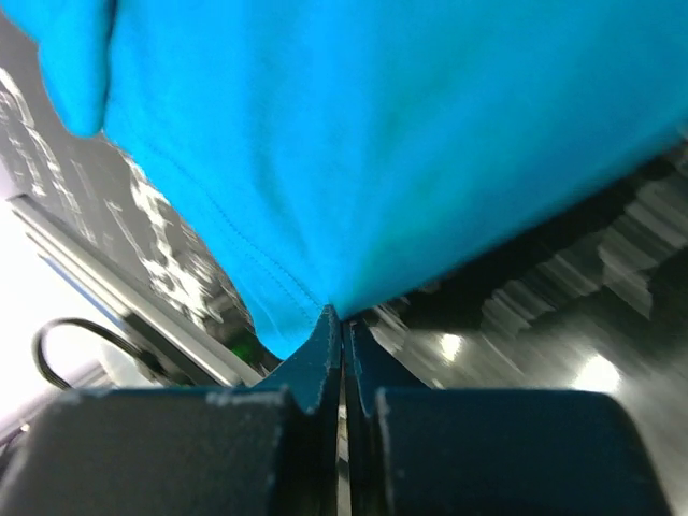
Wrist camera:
What is the Euclidean distance between point (24, 389) and point (34, 48) in m? Roughly is fine. Number only.
=> 0.50
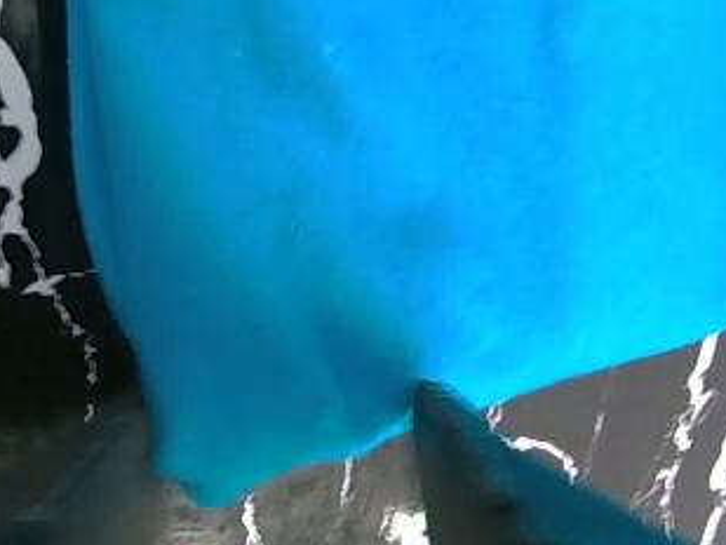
What is the Euclidean distance between point (252, 304) and point (85, 45) in m? Roughly is fine. Number only.
=> 0.04
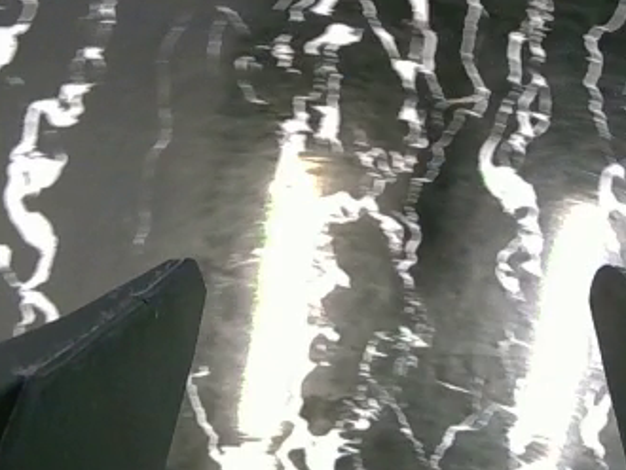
What is the Euclidean distance between point (188, 298) and point (129, 438) in m? Roughly is fine. Number only.
=> 0.04
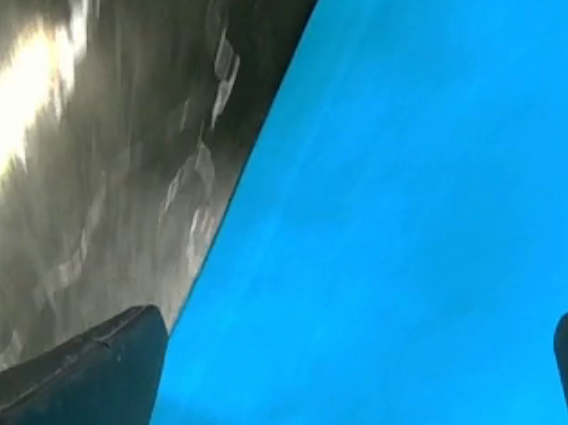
What is the Euclidean distance between point (491, 204) and point (480, 344) in m? Roughly is fine. Number only.
=> 0.07
